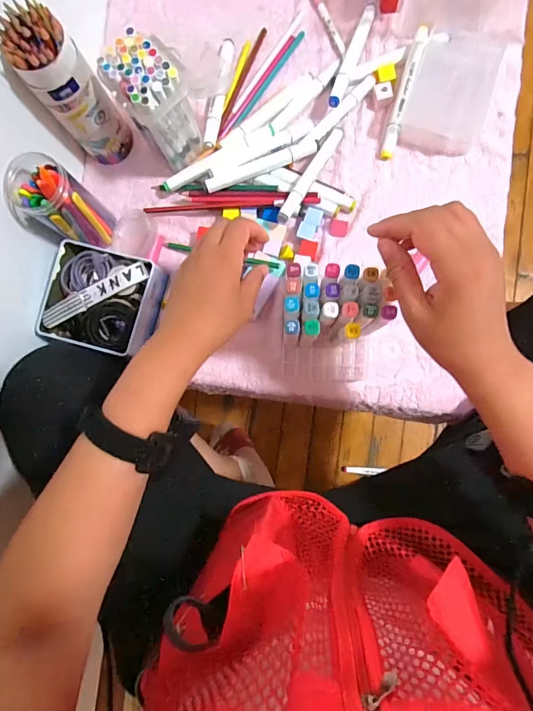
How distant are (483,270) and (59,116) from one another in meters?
0.48

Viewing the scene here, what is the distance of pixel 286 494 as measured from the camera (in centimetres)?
47.1

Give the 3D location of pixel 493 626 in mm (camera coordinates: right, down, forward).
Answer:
(201, 239, 349)

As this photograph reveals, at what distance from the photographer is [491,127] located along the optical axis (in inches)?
19.61

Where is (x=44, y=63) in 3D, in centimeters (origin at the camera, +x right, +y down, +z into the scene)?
(-21.1, -27.7, 37.5)

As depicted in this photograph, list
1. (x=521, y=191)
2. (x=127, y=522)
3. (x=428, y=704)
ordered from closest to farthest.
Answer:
(x=428, y=704)
(x=127, y=522)
(x=521, y=191)

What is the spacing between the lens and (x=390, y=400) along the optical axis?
1.632 feet

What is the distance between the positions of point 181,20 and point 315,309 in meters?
0.48

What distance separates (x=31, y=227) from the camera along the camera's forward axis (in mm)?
453

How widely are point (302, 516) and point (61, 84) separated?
524 millimetres

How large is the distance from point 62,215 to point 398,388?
441 mm

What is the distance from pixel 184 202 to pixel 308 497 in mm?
399

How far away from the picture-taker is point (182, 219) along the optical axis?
1.710 feet

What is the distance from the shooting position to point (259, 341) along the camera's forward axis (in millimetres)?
501

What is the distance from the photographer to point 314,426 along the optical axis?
980 millimetres

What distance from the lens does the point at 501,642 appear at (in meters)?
0.35

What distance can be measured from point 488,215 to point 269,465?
28.16 inches

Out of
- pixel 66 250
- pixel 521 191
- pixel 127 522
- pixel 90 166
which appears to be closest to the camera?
pixel 127 522

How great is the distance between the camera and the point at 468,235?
10.71 inches

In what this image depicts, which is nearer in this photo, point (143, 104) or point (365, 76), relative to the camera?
point (143, 104)

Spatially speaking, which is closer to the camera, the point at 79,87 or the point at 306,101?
the point at 79,87

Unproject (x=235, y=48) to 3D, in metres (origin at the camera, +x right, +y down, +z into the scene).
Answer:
(-0.041, -0.404, 0.521)
